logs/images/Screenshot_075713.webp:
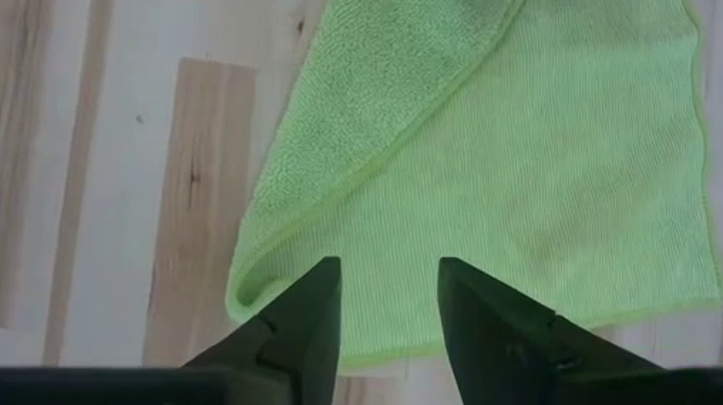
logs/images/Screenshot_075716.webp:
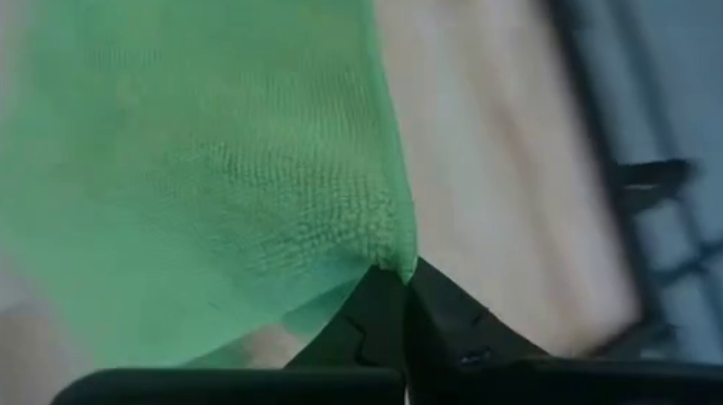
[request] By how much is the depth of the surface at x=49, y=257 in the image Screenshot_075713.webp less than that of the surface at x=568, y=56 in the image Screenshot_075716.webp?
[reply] 223 mm.
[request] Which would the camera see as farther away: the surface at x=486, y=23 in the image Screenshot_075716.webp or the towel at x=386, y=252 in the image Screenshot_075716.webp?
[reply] The surface at x=486, y=23 in the image Screenshot_075716.webp.
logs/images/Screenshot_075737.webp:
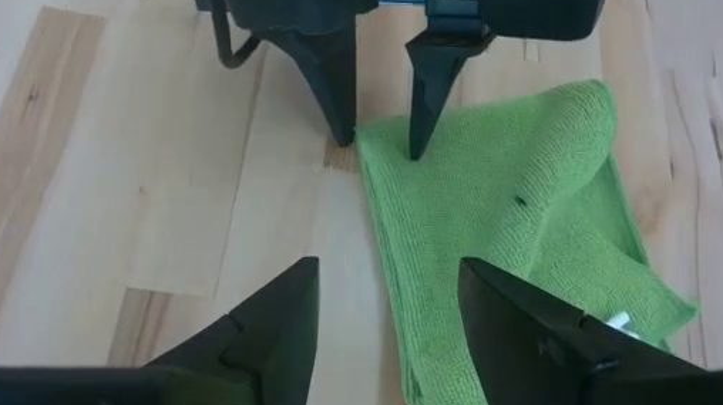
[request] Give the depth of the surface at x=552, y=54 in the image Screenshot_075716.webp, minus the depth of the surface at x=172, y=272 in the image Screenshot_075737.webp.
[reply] 196 mm.
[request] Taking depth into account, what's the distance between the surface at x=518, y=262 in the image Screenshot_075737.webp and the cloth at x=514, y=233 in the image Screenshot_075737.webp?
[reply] 15 mm.
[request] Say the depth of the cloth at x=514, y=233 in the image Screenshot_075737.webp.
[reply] 244 mm.
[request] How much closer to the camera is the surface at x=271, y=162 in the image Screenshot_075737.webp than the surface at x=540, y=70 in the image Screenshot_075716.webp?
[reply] 163 mm.
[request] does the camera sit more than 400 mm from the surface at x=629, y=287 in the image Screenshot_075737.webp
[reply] No.
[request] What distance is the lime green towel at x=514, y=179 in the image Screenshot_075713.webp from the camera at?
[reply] 260 mm.
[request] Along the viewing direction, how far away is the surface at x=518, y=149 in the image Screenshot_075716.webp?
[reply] 402 mm.
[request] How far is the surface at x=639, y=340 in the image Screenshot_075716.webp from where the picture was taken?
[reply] 439 mm.
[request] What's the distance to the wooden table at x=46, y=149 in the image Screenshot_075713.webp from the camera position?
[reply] 209 mm.
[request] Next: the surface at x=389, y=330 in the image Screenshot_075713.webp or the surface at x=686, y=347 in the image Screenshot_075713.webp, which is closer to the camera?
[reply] The surface at x=389, y=330 in the image Screenshot_075713.webp.
